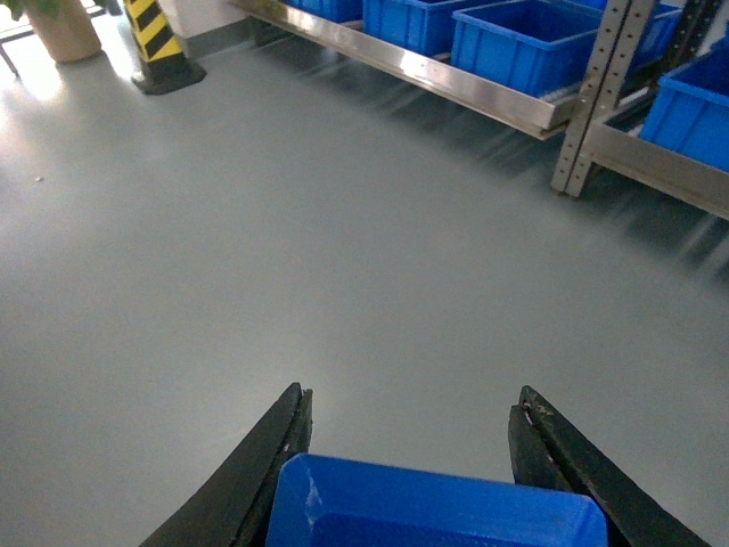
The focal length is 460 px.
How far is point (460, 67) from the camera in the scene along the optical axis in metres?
1.504

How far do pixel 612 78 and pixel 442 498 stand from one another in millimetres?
1502

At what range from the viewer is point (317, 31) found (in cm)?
186.9

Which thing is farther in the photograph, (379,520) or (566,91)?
(566,91)

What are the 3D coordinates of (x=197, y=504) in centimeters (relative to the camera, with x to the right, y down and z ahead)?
(-2.7, 3.4, 7.0)

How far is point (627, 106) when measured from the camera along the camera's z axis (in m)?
1.324

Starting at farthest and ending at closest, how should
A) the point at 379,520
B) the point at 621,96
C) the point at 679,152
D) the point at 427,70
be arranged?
the point at 427,70 → the point at 621,96 → the point at 679,152 → the point at 379,520

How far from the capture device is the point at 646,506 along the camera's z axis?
67 mm

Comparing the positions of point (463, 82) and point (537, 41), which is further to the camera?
point (463, 82)

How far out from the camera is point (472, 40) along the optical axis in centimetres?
142.3

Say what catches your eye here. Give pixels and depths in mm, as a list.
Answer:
- bright-blue plastic block [433,506]: 63 mm

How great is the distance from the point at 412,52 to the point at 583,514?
5.624 feet

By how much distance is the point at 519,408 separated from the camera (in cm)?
10.6

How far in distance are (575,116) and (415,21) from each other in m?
0.621

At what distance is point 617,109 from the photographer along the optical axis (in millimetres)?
1306

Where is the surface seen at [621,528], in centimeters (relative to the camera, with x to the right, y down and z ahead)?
(3.3, 3.3, 6.1)

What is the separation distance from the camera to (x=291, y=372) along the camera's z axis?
1.188m

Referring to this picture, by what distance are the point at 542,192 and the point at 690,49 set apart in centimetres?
75.2
